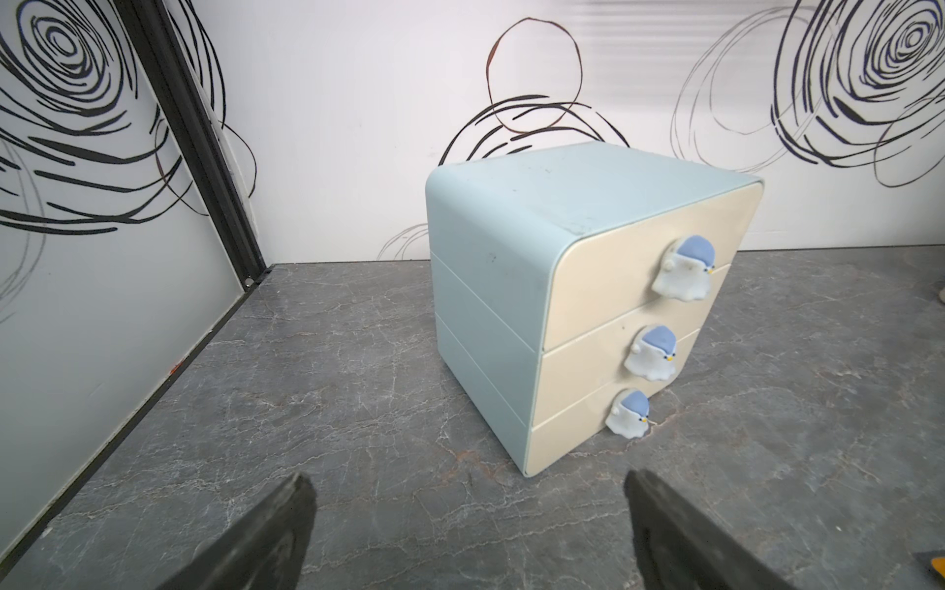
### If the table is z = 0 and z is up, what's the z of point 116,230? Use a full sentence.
Measured up from the table, point 116,230 is at 10.0 cm.

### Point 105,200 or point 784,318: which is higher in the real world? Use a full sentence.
The one that's higher is point 105,200.

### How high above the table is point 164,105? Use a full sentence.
Measured up from the table, point 164,105 is at 19.0 cm.

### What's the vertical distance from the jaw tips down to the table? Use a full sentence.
The tool tip's height over the table is 12.9 cm.

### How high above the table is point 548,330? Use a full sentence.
Measured up from the table, point 548,330 is at 12.6 cm.

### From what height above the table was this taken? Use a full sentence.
The lens's height over the table is 22.4 cm.

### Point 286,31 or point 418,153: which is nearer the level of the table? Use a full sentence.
The one that's lower is point 418,153.

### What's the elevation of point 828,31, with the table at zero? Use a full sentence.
Measured up from the table, point 828,31 is at 24.4 cm.

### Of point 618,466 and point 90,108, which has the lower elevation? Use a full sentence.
Of point 618,466 and point 90,108, point 618,466 is lower.

